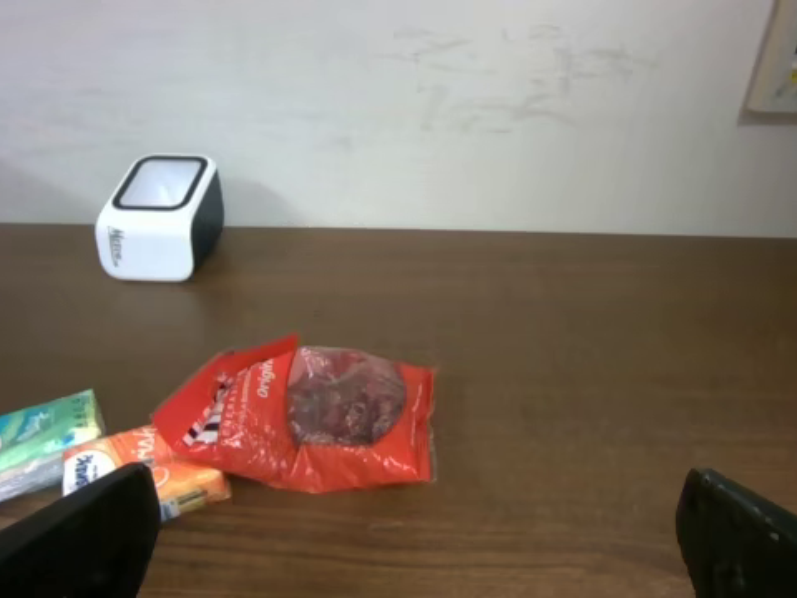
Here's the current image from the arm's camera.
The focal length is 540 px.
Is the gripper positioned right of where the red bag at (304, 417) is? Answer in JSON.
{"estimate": true}
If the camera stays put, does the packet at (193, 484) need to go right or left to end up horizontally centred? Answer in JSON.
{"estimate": "right"}
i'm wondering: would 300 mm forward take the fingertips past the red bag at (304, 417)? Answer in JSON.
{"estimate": true}
